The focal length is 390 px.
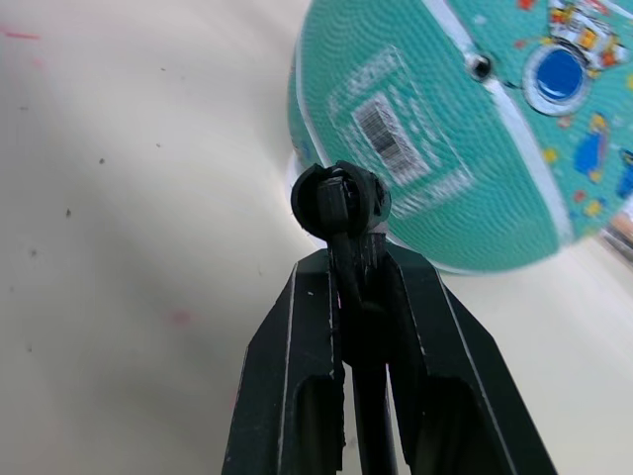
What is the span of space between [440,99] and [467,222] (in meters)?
0.05

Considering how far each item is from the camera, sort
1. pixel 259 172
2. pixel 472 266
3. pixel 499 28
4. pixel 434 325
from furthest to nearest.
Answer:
pixel 259 172 → pixel 472 266 → pixel 499 28 → pixel 434 325

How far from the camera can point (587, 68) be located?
132 mm

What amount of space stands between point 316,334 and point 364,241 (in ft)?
0.09

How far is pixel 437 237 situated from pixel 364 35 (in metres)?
0.08

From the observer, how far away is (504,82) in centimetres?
12.8

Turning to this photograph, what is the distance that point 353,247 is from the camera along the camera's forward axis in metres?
0.08

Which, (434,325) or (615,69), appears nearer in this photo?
(434,325)

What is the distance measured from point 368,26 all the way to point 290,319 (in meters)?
0.12

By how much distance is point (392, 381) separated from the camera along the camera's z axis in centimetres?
7.8

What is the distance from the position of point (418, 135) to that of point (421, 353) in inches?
3.74

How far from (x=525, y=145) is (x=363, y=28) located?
7.3 cm

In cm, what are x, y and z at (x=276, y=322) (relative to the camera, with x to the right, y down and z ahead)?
(-0.7, 1.6, 6.9)

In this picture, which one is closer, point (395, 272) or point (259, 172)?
point (395, 272)

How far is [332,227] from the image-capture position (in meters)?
0.08

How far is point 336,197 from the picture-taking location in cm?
8.2

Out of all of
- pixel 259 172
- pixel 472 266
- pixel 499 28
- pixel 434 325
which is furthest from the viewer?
pixel 259 172

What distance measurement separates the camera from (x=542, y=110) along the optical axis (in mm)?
131

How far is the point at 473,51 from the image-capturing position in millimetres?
127

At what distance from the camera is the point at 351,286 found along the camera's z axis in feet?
0.26

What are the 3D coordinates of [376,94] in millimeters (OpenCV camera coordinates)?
(23, -51, 140)

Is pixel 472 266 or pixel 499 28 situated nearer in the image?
pixel 499 28

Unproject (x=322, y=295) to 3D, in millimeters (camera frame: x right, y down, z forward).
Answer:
(2, 12, 74)
